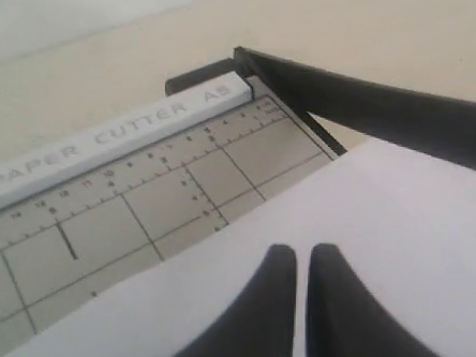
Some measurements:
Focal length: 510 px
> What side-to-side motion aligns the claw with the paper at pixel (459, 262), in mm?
right 65
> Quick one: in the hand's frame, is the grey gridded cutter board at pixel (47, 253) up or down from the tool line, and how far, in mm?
down 37
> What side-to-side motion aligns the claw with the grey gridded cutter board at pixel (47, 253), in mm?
left 101
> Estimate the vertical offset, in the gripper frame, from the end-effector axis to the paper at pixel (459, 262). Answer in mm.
down 42
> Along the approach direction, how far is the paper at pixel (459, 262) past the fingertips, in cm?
7.9
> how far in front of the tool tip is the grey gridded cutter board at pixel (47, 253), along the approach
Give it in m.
0.080
